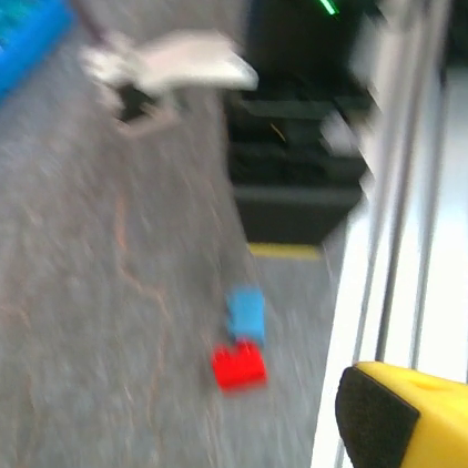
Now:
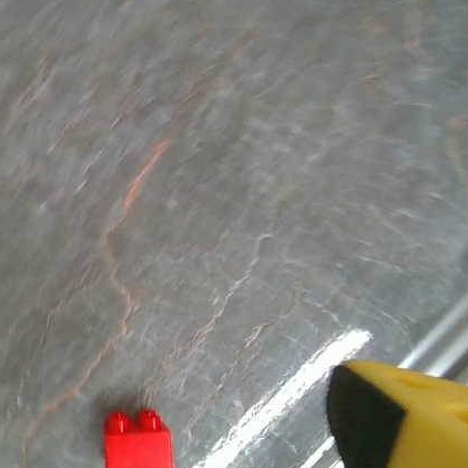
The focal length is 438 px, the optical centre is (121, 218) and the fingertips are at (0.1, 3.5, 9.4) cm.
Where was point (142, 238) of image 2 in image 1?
[143, 256]
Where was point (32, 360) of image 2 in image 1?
[123, 368]
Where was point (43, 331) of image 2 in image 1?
[118, 347]
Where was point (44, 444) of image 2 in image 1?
[163, 410]
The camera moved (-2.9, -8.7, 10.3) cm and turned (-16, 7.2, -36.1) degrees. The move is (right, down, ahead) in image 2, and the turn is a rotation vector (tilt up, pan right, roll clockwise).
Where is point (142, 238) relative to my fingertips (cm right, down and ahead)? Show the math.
Same point in image 1: (143, 256)
Lens distortion: small
Without the rotation = (143, 256) rotated by (16, -7.2, 36.1) degrees = (102, 129)
Parallax in y = 129 − 238 = -109 px
Pixels from centre = 129 − 218 = -89 px
Depth = (focal length × move down − pixels from centre × move ahead) / parallax = (438 × (-8.7) − (-89) × 10.3) / (-109) = (-3810.6 − (-916.7)) / (-109) = -2893.9 / (-109) = 26.5 cm
Right of the camera = (x − centre x) × depth / focal length = (142 − 121) × 26.5 / 438 = 1.3 cm
Down from the camera = (y − centre y) × depth / focal length = (238 − 218) × 26.5 / 438 = 1.2 cm
Offset = (right, down, depth) − fingertips = (1.3, 1.2, 26.5) − (0.1, 3.5, 9.4) = (1.2, -2.3, 17.1) cm
Between the fingers? no
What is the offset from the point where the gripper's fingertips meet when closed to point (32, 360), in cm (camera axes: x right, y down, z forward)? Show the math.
Same point in image 1: (123, 368)
Lens distortion: small
Without the rotation = (123, 368) rotated by (16, -7.2, 36.1) degrees = (22, 206)
Parallax in y = 206 − 360 = -154 px
Pixels from centre = 206 − 218 = -12 px
Depth = (focal length × move down − pixels from centre × move ahead) / parallax = (438 × (-8.7) − (-12) × 10.3) / (-154) = (-3810.6 − (-123.6)) / (-154) = -3687 / (-154) = 23.9 cm
Right of the camera = (x − centre x) × depth / focal length = (32 − 121) × 23.9 / 438 = -4.9 cm
Down from the camera = (y − centre y) × depth / focal length = (360 − 218) × 23.9 / 438 = 7.7 cm
Offset = (right, down, depth) − fingertips = (-4.9, 7.7, 23.9) − (0.1, 3.5, 9.4) = (-5.0, 4.2, 14.5) cm
Between the fingers? no
